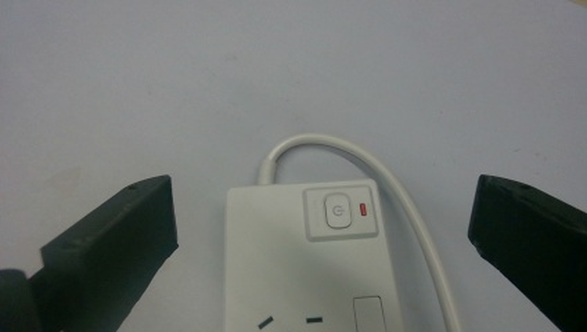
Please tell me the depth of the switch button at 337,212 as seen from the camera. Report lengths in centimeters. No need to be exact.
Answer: 16 centimeters
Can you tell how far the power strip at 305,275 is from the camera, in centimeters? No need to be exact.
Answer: 15 centimeters
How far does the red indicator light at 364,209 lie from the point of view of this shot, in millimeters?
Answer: 161 millimeters
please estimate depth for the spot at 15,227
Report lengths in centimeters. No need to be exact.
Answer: 18 centimeters
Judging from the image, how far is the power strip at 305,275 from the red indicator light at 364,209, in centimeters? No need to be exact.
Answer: 5 centimeters
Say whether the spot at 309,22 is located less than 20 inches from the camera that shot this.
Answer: yes
